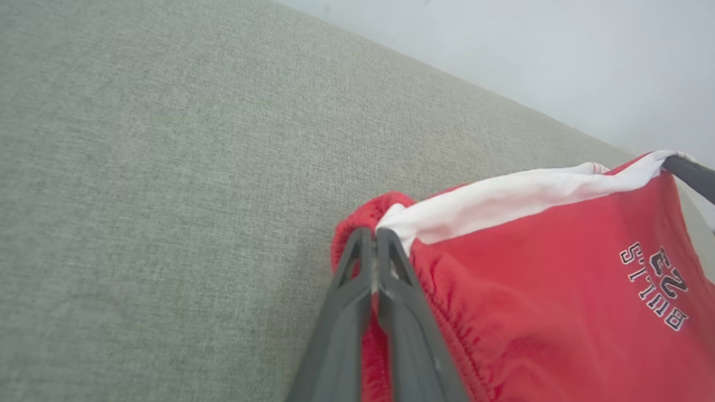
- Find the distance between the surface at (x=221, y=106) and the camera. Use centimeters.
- Approx. 18 centimeters.
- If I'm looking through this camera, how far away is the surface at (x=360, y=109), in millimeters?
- Approx. 227 millimeters.
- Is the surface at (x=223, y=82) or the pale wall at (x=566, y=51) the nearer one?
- The surface at (x=223, y=82).
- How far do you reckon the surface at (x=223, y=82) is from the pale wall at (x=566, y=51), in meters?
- Approx. 0.53 meters.
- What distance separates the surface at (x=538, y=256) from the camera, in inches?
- Approx. 7 inches.
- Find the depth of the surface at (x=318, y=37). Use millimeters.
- Approx. 262 millimeters.
